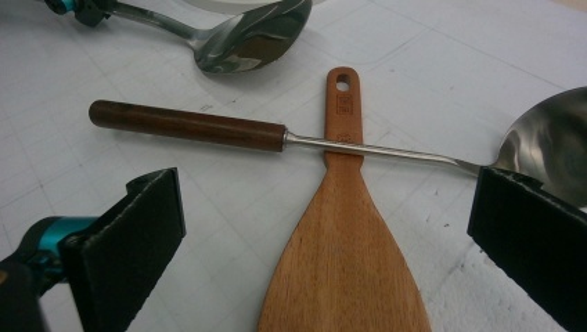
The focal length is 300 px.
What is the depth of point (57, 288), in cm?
14.4
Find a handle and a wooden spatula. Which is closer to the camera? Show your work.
Handle: at (224, 130), depth ≈ 18.0 cm
Wooden spatula: at (344, 288), depth ≈ 13.9 cm
Comparison: 13.9 < 18.0
Closer to the camera: wooden spatula
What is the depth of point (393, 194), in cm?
17.6
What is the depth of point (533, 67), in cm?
24.3
